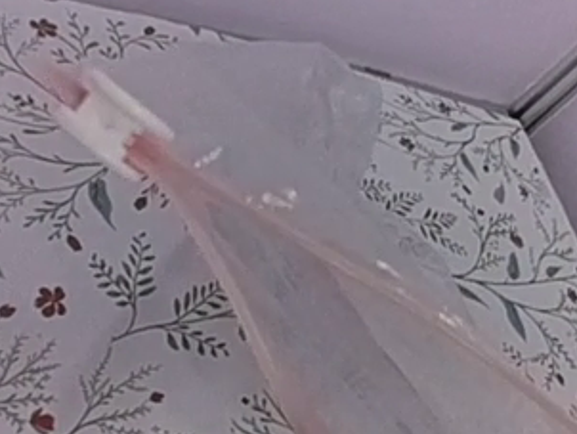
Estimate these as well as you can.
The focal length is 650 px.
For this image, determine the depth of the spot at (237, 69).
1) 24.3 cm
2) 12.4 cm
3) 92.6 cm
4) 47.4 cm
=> 4) 47.4 cm
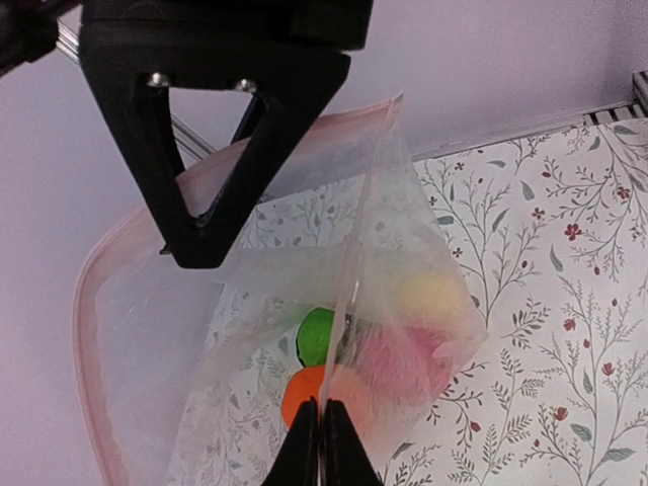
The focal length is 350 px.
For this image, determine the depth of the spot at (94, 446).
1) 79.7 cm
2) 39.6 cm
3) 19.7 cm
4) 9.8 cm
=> 2) 39.6 cm
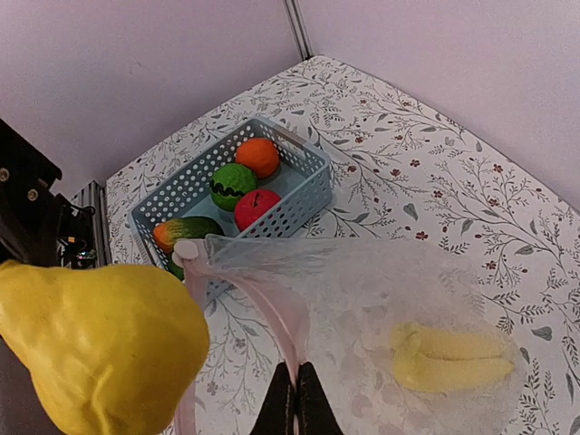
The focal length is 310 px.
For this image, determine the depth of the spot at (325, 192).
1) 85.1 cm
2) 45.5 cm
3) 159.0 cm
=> 2) 45.5 cm
